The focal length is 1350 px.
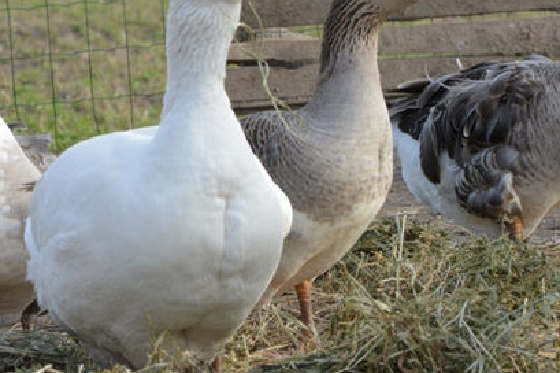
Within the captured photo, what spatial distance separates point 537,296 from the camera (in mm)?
5097

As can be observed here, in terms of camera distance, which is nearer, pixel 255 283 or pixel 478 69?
pixel 255 283

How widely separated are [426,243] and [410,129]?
98 cm

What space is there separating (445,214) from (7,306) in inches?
89.3

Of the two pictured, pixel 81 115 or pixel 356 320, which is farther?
pixel 81 115

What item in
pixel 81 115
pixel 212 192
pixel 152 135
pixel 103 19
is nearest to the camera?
pixel 212 192

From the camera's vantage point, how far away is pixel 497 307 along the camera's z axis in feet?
15.1

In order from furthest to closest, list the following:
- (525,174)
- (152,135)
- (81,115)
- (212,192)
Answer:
(81,115)
(525,174)
(152,135)
(212,192)

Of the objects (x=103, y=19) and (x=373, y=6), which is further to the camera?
(x=103, y=19)

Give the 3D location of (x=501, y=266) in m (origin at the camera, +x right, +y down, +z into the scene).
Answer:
(0.87, 0.31, 5.27)

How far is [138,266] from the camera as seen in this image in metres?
4.11

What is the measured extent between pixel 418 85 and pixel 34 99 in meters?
3.95

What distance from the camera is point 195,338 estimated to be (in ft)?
14.8

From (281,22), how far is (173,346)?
3965mm

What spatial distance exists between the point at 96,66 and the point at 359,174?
6123 mm

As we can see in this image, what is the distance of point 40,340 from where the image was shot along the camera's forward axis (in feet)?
16.2

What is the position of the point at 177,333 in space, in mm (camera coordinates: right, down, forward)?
(-336, 482, 4443)

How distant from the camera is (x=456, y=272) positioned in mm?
5348

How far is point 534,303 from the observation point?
4934mm

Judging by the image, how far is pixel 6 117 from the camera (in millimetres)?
9471

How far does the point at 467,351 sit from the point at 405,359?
199 mm

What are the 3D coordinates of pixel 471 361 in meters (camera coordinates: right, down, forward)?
(0.60, 0.55, 4.26)

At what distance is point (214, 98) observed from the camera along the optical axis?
4.26 m
